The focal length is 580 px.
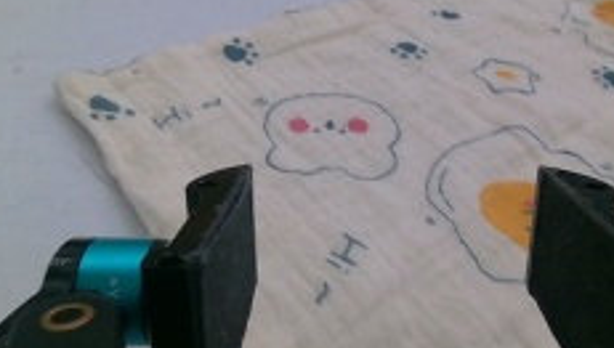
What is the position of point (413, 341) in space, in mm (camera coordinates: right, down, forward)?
(31, 49, 165)

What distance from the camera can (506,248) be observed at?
194mm

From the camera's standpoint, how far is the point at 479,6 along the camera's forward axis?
0.32m

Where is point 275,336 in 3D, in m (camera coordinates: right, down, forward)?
(-0.009, 0.046, 0.163)

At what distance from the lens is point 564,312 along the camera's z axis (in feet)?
0.30

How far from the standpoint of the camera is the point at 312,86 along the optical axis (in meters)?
0.25

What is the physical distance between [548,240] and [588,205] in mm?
14

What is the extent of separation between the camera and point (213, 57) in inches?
10.12

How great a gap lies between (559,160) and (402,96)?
0.07 metres

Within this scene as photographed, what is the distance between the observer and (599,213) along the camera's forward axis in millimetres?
83

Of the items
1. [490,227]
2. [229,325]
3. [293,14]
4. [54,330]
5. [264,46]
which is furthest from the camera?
[293,14]

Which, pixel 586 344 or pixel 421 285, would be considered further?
pixel 421 285

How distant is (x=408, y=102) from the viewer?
0.25 meters

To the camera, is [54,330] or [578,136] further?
[578,136]

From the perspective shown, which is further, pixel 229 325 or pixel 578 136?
pixel 578 136

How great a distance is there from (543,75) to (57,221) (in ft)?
0.72

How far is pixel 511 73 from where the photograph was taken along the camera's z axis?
0.891ft

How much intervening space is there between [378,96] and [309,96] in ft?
0.10

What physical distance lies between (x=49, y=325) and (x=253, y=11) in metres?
0.24

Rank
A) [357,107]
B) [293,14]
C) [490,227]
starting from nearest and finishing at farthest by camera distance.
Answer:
[490,227] → [357,107] → [293,14]

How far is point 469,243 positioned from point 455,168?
0.04m

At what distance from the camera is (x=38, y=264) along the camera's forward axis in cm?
17.3

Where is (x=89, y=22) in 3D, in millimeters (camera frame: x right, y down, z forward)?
(-98, -68, 267)
